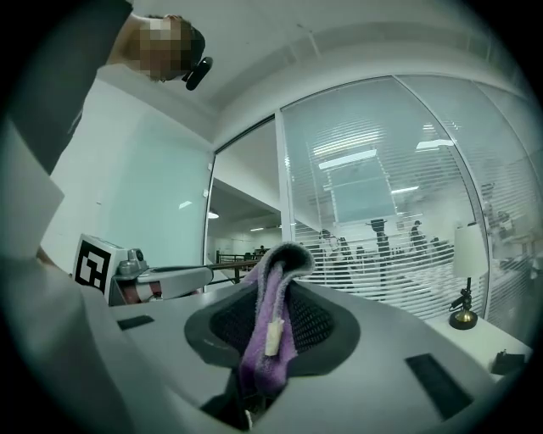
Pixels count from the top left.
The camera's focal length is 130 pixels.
Of the spot at 220,304 and the spot at 282,179, the more remote from the camera is the spot at 282,179.
The spot at 364,151 has a depth from the camera of 56.1 cm.
The scene depth at the spot at 279,108 is 95.1 cm.
Seen from the camera, the spot at 188,219 lies further off than the spot at 352,137 by about 47.3 cm.
In camera coordinates, the spot at 356,208 has a depth of 55.0 cm.
The estimated distance from the spot at 352,137 to the spot at 282,179 is 49.7 cm.
